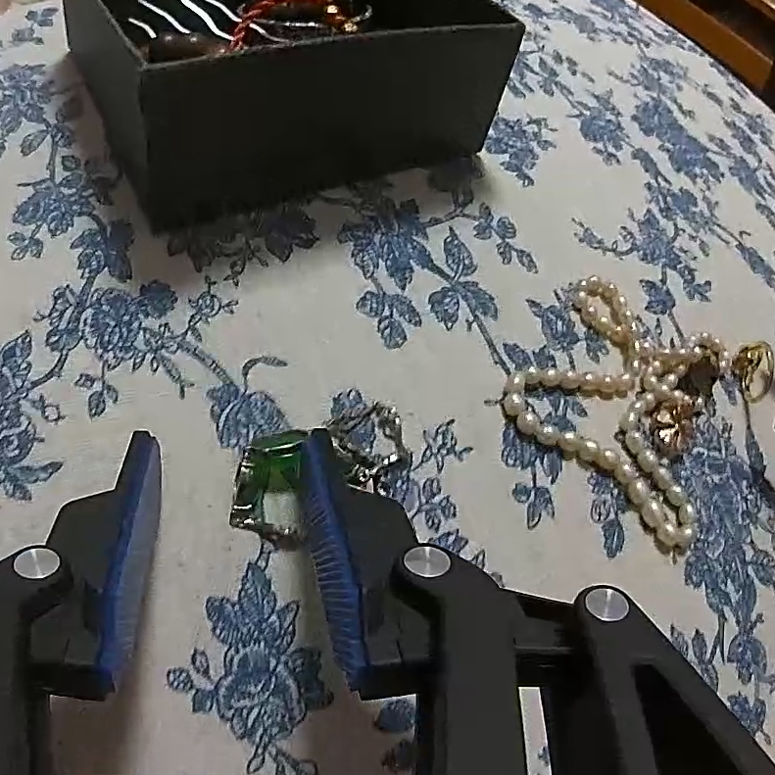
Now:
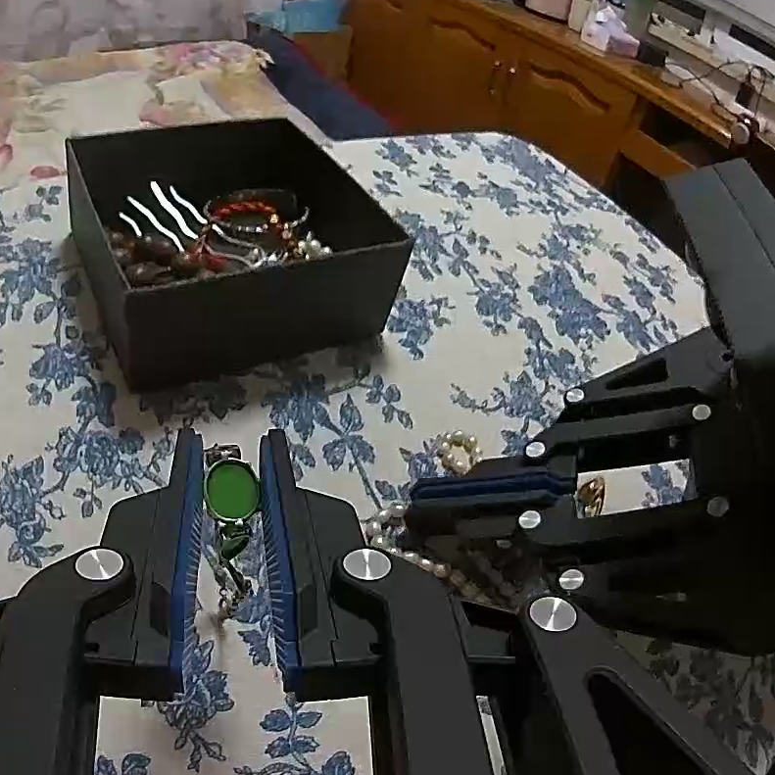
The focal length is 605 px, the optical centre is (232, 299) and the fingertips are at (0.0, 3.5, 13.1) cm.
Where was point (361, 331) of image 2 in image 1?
[455, 148]
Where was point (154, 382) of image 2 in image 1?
[186, 216]
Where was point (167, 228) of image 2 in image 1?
[190, 29]
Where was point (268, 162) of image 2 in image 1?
out of view
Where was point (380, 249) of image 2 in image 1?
[483, 29]
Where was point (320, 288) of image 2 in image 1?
[403, 82]
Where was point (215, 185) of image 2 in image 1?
out of view
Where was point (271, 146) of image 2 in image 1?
out of view
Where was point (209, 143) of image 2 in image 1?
out of view
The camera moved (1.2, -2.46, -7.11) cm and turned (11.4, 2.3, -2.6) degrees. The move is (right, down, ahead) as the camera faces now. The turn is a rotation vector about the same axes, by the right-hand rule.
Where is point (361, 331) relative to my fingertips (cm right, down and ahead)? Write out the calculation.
Same point in image 1: (455, 148)
Lens distortion: too large to triangulate
Depth ≈ 27.9 cm
Right of the camera = (x - centre x) * depth / focal length = (361 - 232) * 27.9 / 605 = 5.9 cm
Down from the camera = (y - centre y) * depth / focal length = (331 - 299) * 27.9 / 605 = 1.5 cm
From the fingertips = (right, down, depth) - fingertips = (5.9, 1.5, 27.9) - (0.0, 3.5, 13.1) = (5.9, -2.0, 14.8) cm
If I closed now, would that point be between the fingertips? no
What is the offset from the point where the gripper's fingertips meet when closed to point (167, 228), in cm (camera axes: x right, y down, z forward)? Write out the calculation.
Same point in image 1: (190, 29)
Lens distortion: too large to triangulate
Depth ≈ 31.7 cm
Right of the camera = (x - centre x) * depth / focal length = (167 - 232) * 31.7 / 605 = -3.4 cm
Down from the camera = (y - centre y) * depth / focal length = (228 - 299) * 31.7 / 605 = -3.7 cm
From the fingertips = (right, down, depth) - fingertips = (-3.4, -3.7, 31.7) - (0.0, 3.5, 13.1) = (-3.4, -7.2, 18.6) cm
If I closed now, would that point be between the fingertips? no
